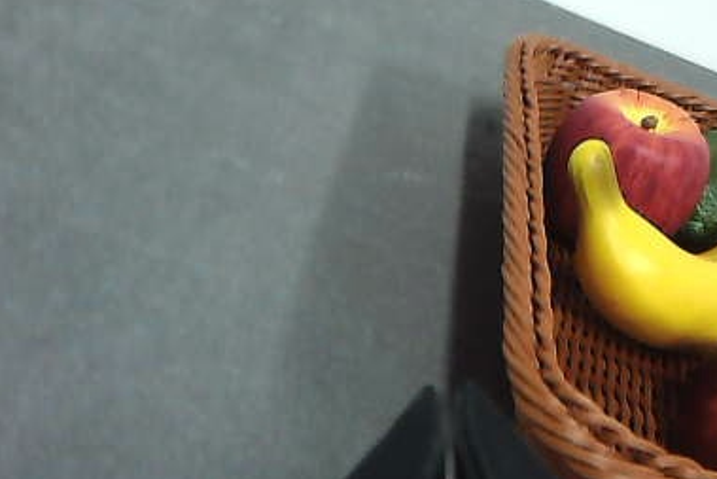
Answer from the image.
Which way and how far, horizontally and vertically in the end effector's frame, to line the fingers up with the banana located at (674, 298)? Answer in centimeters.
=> right 8.2 cm and down 7.4 cm
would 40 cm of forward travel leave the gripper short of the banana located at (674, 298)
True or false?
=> false
